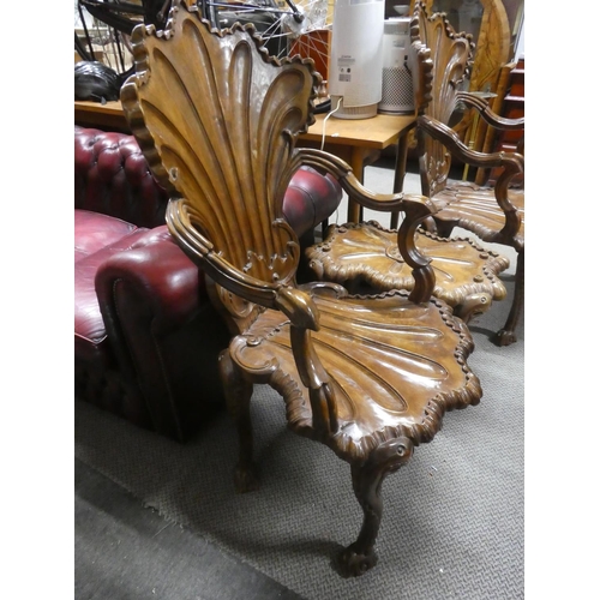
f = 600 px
From the shell-shaped chair seat at (372, 367), how far is the wooden side table at (331, 142)?
A: 1.91 m
B: 0.91 m
C: 0.43 m
B
Along the viewing direction, how far away is the shell-shaped chair seat at (372, 367)?
A: 1.44 m
B: 2.97 m
C: 0.70 m
A
Looking at this photo, what's the depth of the red leather cushion at (88, 263)?
A: 1.87 m
B: 0.46 m
C: 0.74 m
D: 1.18 m
A
In this image, which is closer: the surface at (270, 82) or the wooden side table at (331, 142)?
A: the surface at (270, 82)
B: the wooden side table at (331, 142)
A
nearer the camera? the surface at (241, 241) or the surface at (491, 375)
A: the surface at (241, 241)
B: the surface at (491, 375)
A
What is the direct line distance between the red leather cushion at (88, 263) and the surface at (241, 241)?
A: 0.58 m
B: 0.40 m
A
